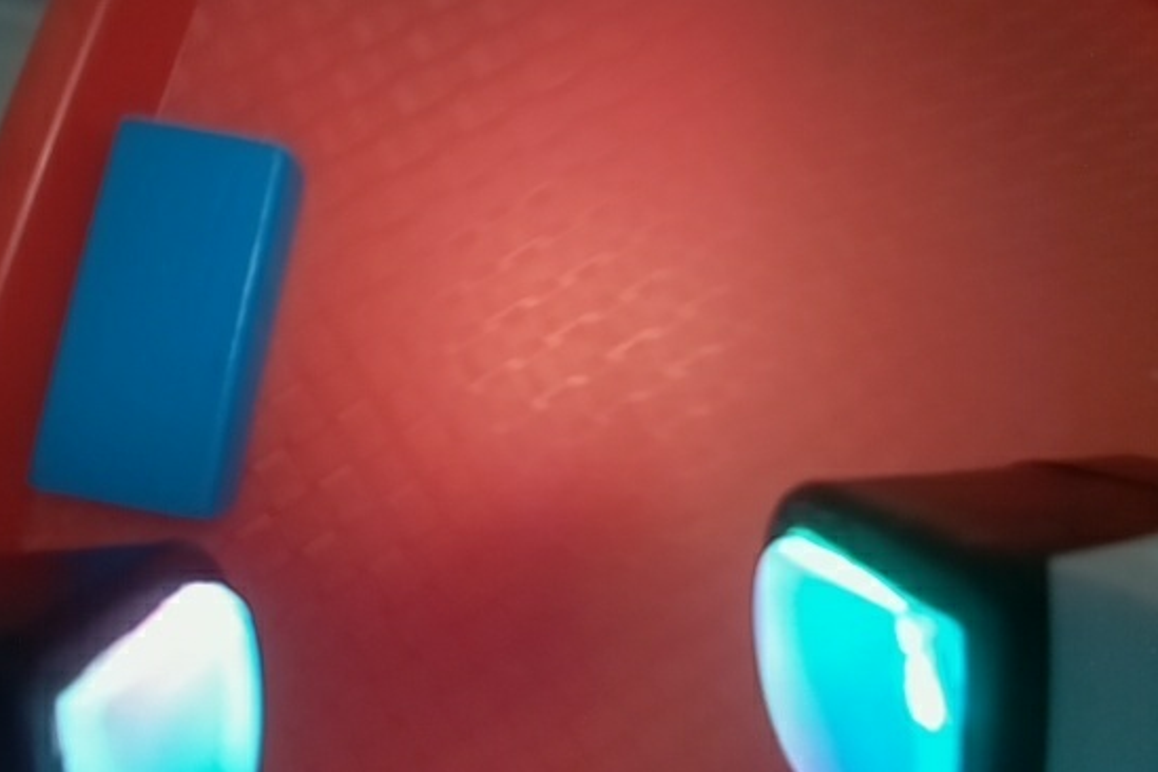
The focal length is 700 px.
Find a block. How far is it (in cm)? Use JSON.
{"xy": [167, 317], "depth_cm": 10.2}
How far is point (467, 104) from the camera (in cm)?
12.5
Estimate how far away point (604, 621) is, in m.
0.12
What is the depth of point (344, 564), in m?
0.11
